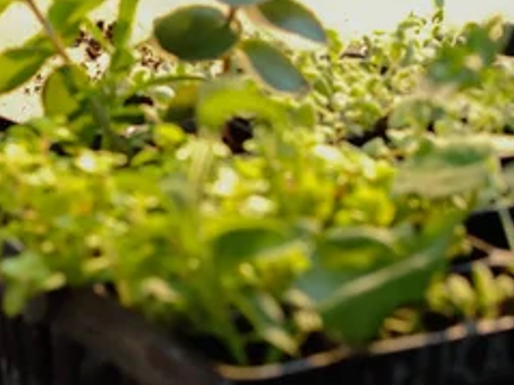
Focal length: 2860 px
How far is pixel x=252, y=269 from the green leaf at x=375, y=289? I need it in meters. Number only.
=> 0.032
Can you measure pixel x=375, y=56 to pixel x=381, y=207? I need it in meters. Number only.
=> 0.162
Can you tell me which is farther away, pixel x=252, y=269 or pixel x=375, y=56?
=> pixel x=375, y=56
